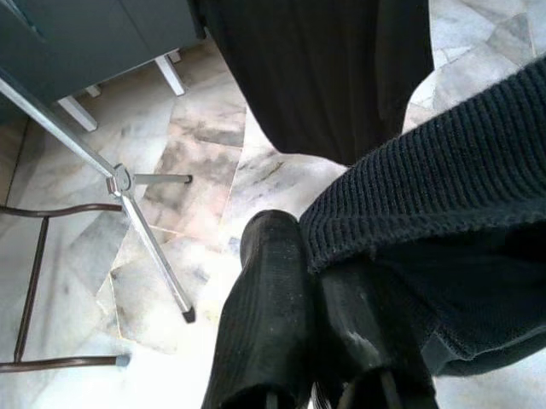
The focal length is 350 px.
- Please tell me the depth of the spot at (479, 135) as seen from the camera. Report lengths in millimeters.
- around 63 millimeters
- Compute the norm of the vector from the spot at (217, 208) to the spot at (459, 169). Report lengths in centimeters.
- around 91.6 centimeters
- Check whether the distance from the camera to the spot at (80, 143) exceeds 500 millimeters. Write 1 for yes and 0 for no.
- 1
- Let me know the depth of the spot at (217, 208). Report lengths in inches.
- around 37.7 inches
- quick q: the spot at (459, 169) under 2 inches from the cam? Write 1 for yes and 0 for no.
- 0
